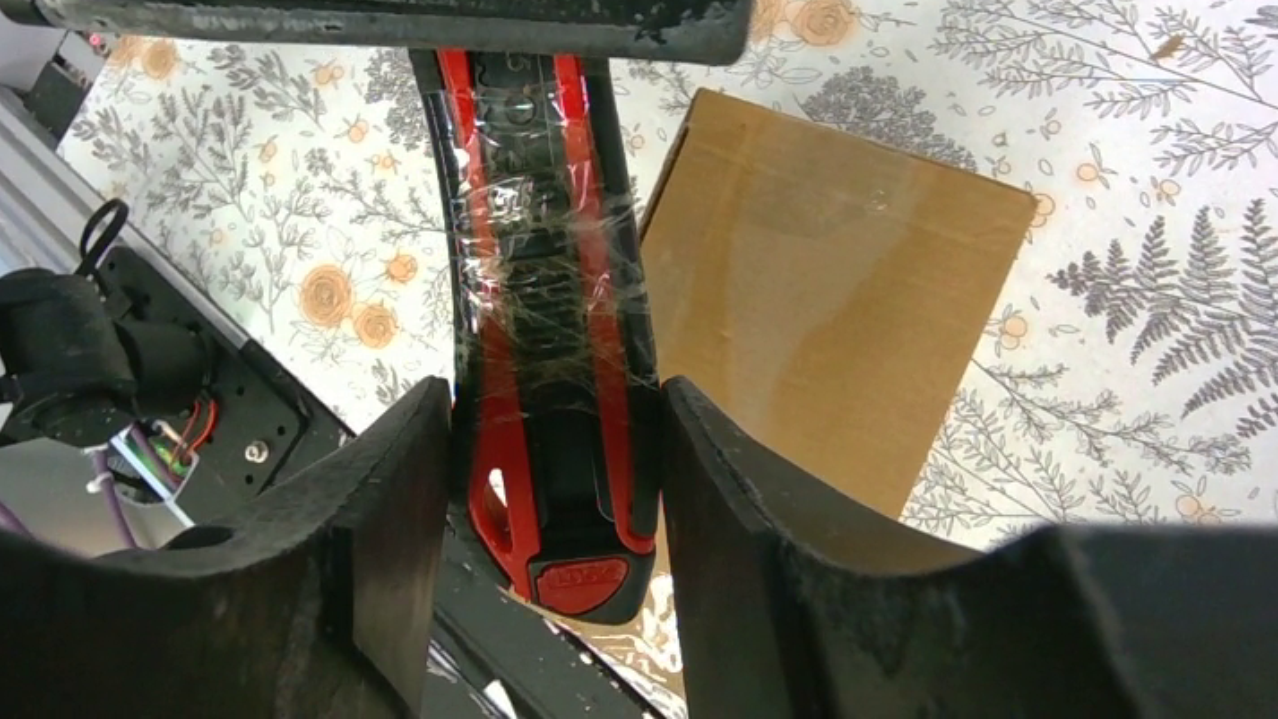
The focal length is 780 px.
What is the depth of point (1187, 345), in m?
0.35
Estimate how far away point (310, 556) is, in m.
0.07
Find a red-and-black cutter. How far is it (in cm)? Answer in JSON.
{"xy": [554, 424], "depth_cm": 13.6}
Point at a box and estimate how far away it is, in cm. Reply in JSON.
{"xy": [828, 244], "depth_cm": 24.9}
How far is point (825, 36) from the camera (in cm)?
40.5
